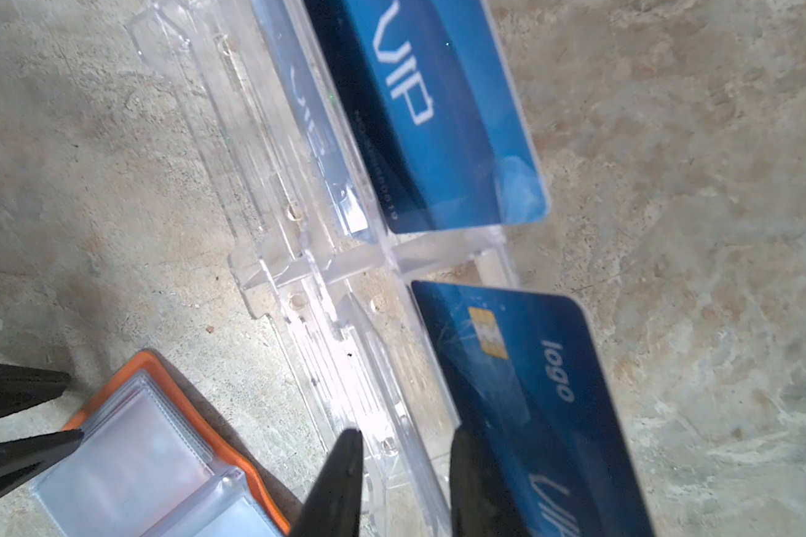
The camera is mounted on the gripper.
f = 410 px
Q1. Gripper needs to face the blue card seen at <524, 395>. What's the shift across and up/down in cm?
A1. Right 2.7 centimeters, up 1.8 centimeters.

